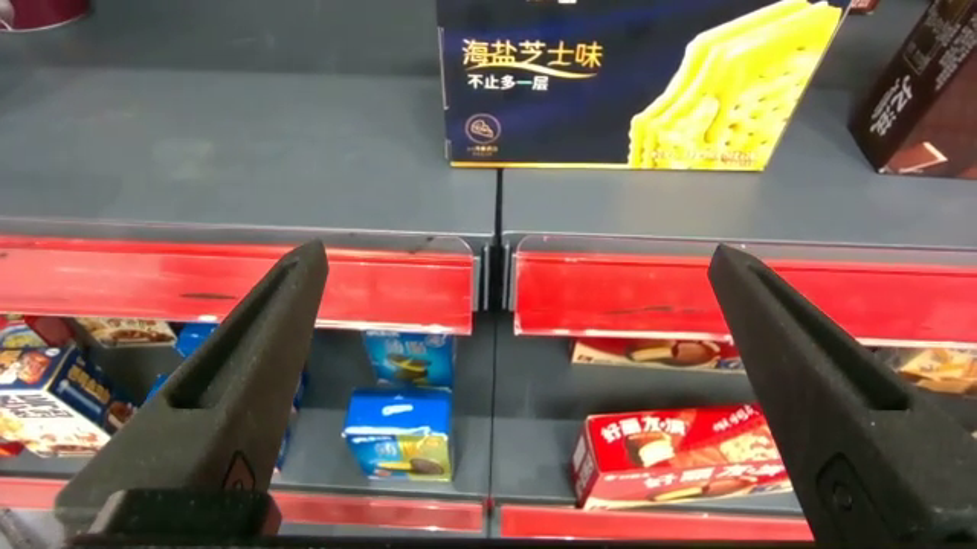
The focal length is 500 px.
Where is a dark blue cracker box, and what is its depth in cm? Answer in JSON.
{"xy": [399, 418], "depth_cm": 46.5}
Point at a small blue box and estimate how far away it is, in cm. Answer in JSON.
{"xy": [412, 357], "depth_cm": 55.8}
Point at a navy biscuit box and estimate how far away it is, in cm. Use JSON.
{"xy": [638, 84], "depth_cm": 22.6}
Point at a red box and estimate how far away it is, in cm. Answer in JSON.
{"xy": [660, 456], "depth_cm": 46.5}
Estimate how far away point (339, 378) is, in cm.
62.6
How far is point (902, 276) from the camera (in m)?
0.225
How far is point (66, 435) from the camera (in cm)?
50.5
